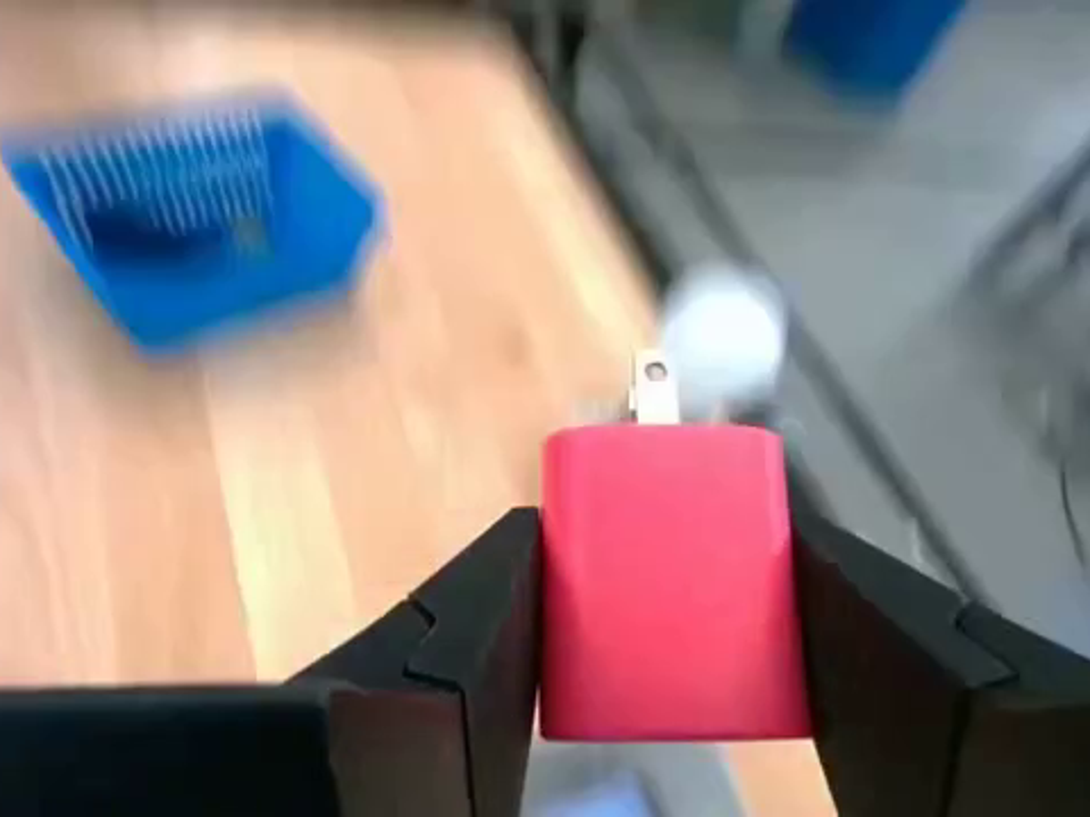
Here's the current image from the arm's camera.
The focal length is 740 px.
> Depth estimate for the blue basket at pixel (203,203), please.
It's about 42.5 centimetres away.
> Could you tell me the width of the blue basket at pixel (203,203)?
It's about 14.9 centimetres across.
